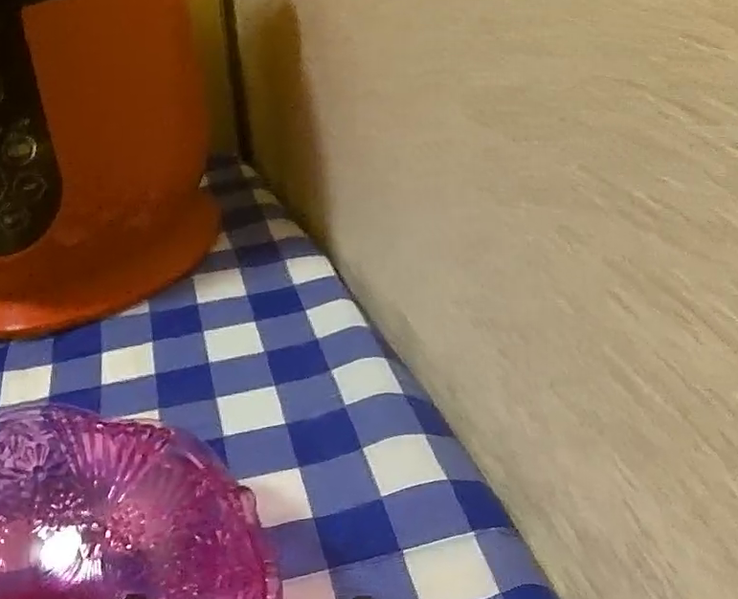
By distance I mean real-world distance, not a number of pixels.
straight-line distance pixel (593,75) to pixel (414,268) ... 0.16 m
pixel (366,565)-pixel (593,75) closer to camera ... pixel (593,75)
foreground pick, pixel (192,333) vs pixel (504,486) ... pixel (504,486)
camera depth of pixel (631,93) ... 0.17 m
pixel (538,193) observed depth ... 0.22 m
